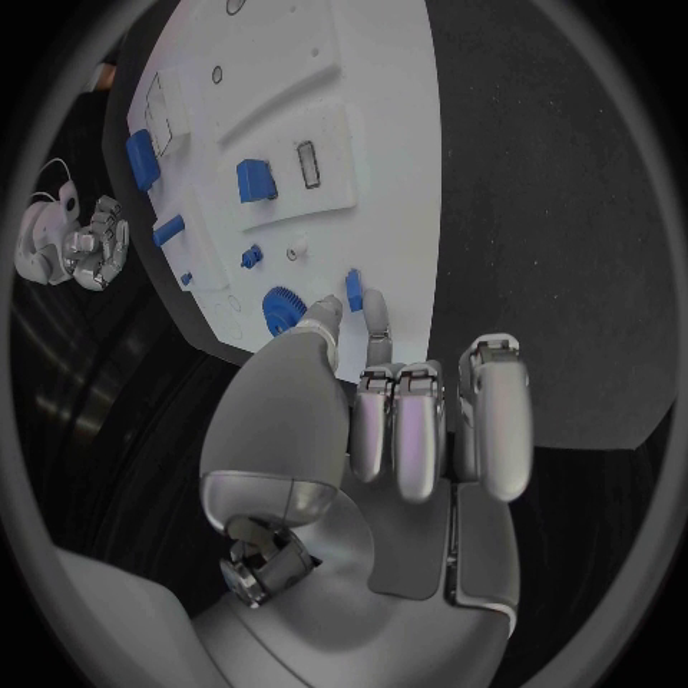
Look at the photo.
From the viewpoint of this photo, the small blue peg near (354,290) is 13.2 centimeters away.
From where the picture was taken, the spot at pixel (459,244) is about 10.5 centimeters away.
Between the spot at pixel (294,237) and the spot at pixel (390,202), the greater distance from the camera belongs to the spot at pixel (294,237).
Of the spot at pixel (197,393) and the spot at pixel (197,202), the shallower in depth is the spot at pixel (197,202).
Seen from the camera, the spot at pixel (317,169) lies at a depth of 9.8 centimeters.
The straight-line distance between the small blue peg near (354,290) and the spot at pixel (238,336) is 23.7 centimeters.
